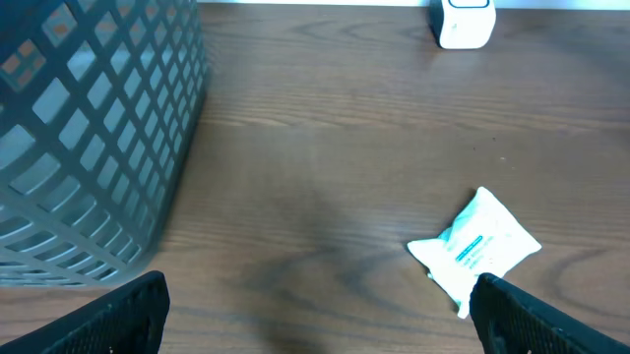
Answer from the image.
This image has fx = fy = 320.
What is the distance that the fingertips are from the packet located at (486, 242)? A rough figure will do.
About 0.29 meters
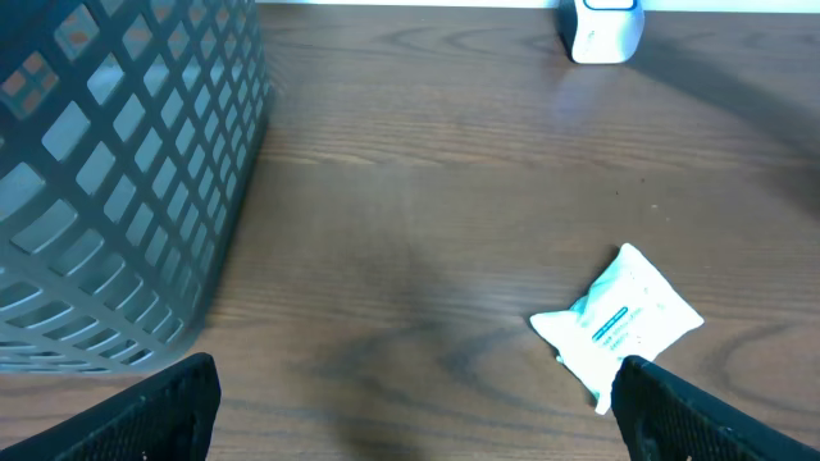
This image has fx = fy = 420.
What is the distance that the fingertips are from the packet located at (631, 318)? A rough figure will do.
About 0.29 meters
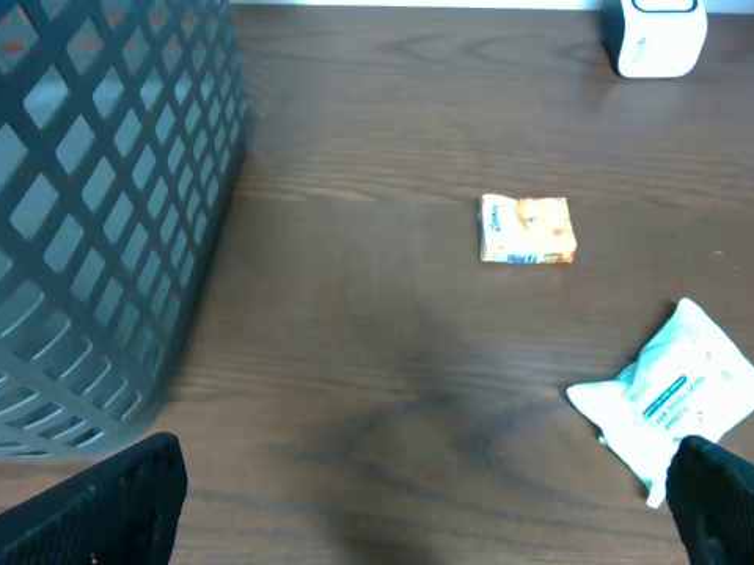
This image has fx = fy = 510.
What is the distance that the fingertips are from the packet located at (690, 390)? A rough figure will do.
About 0.29 meters
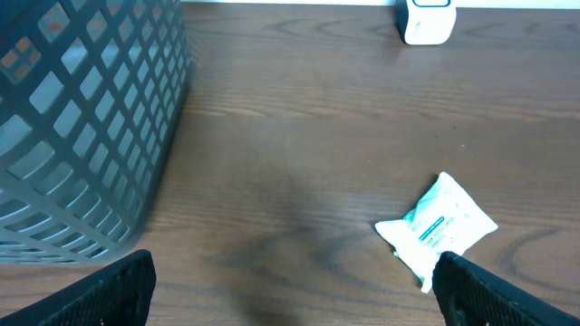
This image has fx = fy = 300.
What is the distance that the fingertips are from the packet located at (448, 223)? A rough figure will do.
About 0.29 meters
